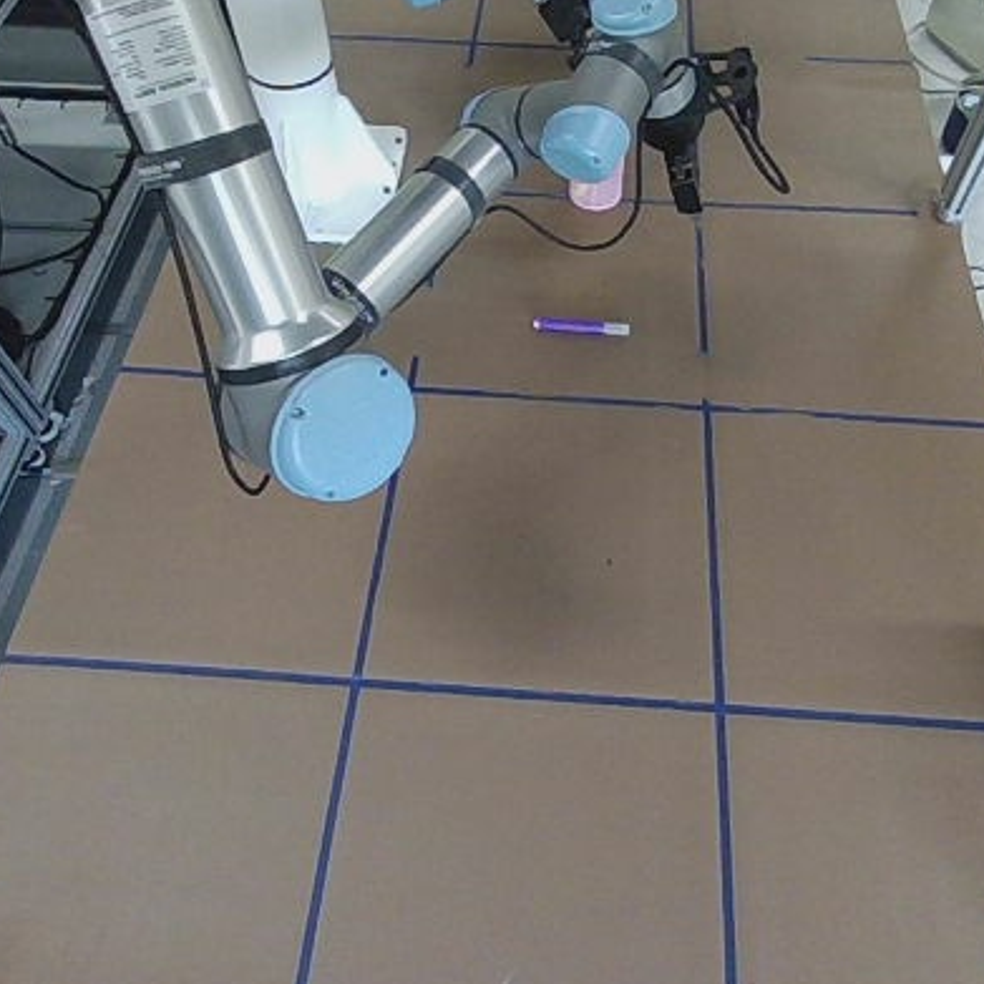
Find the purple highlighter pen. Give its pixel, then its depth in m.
(559, 325), 1.312 m
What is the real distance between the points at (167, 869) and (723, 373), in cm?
87.8
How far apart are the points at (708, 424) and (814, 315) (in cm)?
26.1
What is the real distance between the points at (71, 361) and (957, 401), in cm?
199.0
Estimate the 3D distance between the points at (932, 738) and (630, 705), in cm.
32.1
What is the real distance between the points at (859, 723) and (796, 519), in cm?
25.2
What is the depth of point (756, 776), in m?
0.967
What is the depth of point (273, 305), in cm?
67.4
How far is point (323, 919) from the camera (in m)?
0.892
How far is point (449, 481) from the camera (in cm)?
117.1
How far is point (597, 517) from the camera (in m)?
1.144
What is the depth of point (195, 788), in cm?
95.9
